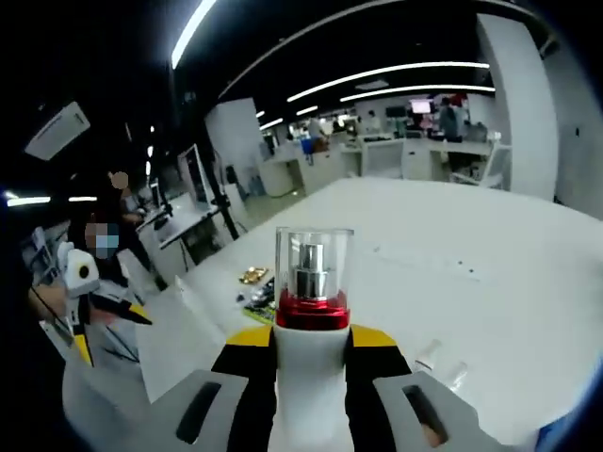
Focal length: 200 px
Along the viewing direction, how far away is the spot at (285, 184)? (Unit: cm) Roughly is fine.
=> approx. 394 centimetres
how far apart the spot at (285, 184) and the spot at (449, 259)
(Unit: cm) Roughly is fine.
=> approx. 385 centimetres
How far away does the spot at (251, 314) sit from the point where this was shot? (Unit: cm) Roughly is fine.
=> approx. 36 centimetres
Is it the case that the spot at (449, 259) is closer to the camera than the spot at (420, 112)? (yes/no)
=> yes
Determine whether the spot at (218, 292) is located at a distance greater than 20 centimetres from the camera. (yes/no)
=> yes
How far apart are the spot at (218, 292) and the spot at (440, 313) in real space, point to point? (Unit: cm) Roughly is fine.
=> approx. 48 centimetres
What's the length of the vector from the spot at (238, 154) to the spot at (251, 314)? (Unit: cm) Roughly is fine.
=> approx. 454 centimetres
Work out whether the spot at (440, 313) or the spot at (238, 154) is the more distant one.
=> the spot at (238, 154)
